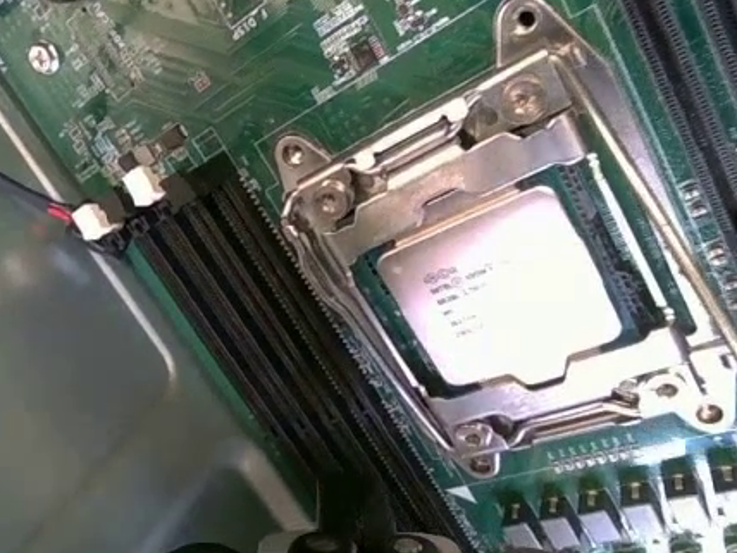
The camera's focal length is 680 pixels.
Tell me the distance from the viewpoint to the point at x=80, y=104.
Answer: The camera is 17.1 centimeters from the point at x=80, y=104.
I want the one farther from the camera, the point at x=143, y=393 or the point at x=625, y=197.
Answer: The point at x=143, y=393 is the more distant one.
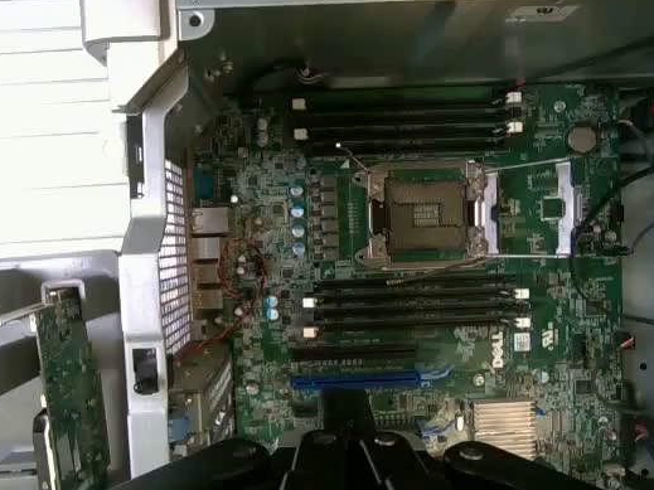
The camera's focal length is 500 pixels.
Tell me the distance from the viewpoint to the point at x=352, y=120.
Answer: The camera is 36.2 centimeters from the point at x=352, y=120.
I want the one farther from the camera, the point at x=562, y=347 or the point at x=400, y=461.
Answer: The point at x=562, y=347 is the more distant one.
